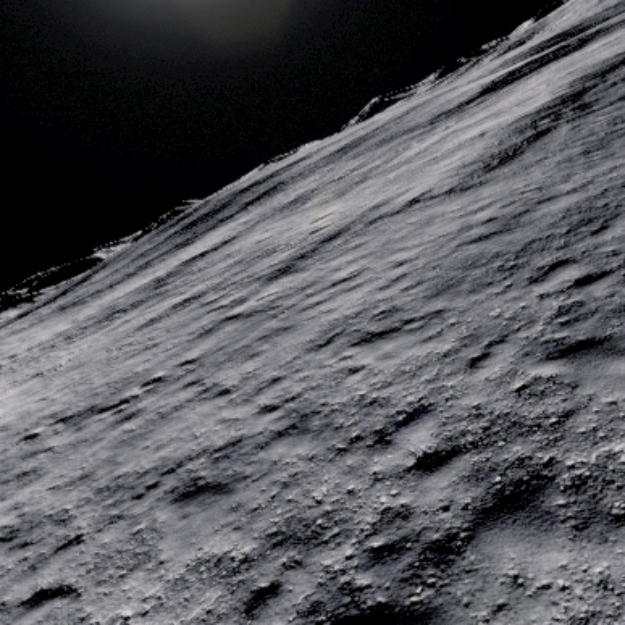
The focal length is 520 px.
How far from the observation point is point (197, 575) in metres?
6.33

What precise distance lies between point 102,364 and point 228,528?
1536cm

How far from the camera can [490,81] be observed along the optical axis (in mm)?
44668

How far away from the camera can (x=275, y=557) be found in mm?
5898

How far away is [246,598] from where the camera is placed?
559 cm

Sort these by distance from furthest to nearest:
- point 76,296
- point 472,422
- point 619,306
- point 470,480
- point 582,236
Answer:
point 76,296, point 582,236, point 619,306, point 472,422, point 470,480

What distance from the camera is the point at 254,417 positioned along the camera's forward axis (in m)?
9.38

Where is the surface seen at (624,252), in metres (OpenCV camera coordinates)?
(5.09, -0.98, 7.94)

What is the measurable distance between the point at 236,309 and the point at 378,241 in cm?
534

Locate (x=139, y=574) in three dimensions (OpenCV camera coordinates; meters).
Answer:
(-2.18, 3.35, 6.95)

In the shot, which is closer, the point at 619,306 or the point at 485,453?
the point at 485,453

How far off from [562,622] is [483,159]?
18.3 m

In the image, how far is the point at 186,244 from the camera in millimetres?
57504

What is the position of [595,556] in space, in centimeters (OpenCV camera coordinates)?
(228, 196, 399)

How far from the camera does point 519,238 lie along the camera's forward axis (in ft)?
35.0

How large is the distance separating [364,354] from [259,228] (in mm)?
29736

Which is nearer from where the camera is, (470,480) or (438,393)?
(470,480)

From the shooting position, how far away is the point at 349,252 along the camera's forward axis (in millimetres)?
17096

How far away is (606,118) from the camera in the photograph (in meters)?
15.8

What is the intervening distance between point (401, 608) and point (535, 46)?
269 feet

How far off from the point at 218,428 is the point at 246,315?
275 inches

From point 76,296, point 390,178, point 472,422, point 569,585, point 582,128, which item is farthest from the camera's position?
point 76,296

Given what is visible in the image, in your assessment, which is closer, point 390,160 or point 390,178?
point 390,178
